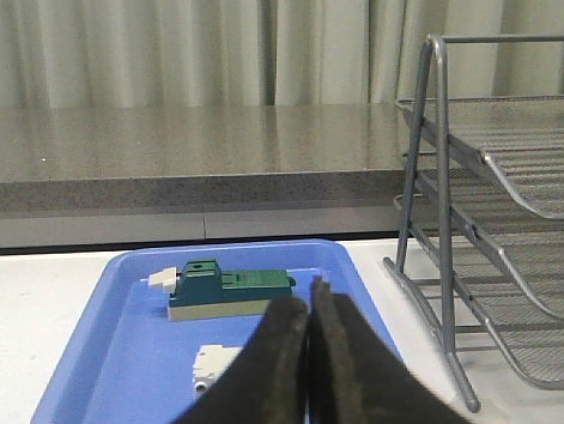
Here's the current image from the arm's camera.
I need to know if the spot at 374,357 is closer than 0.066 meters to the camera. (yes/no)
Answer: no
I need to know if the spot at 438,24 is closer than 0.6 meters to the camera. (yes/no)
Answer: no
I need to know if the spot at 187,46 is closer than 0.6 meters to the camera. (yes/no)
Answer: no
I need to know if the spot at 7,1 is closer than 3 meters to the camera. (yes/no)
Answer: yes
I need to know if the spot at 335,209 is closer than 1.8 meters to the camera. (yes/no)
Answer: yes
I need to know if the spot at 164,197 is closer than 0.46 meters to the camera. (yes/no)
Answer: no
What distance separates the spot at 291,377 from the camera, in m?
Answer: 0.088
